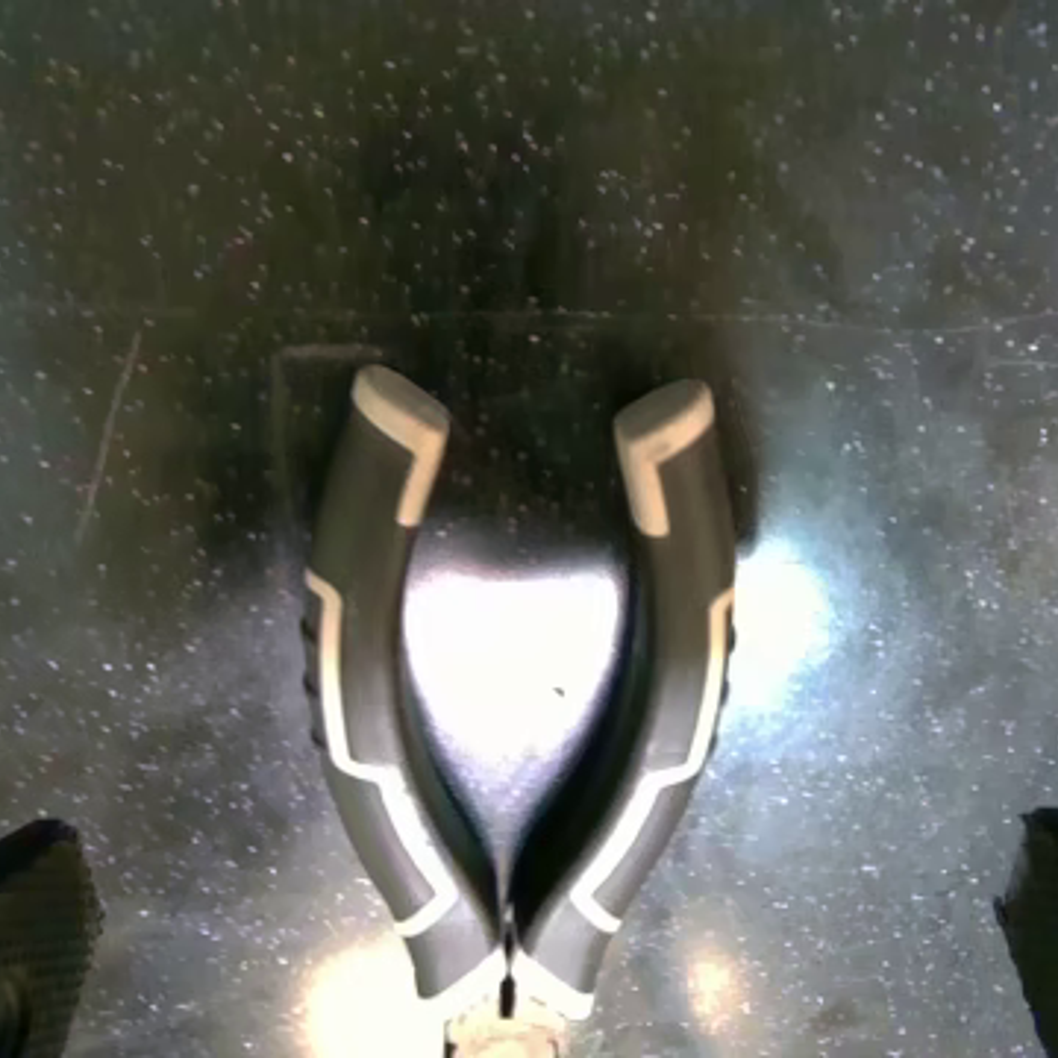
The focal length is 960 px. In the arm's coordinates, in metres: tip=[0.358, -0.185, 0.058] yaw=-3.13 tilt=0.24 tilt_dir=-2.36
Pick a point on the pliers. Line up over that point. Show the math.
Pliers: pixel (374, 665)
Where the gripper would land: (495, 680)
Offset right in the picture ≈ -0.017 m
Offset up in the picture ≈ 0.011 m
Picture right, in the arm's axes = (cos(yaw), sin(yaw)) = (cos(-3.13), sin(-3.13)) = (-1.000, -0.012)
Picture up, in the arm's axes = (-sin(yaw), cos(yaw)) = (0.012, -1.000)
Move = offset right × picture right + offset up × picture up = -0.017 × (-1.000, -0.012) + 0.011 × (0.012, -1.000) = (0.017, -0.011) m
Goal = tip + move = (0.358, -0.185) + (0.017, -0.011) = (0.375, -0.196) m
Distance to move = √(0.017² + (-0.011)²) = 0.02025 m
Lined up before the move (within 0.02 m)? 0.02025 ≥ 0.02, so no
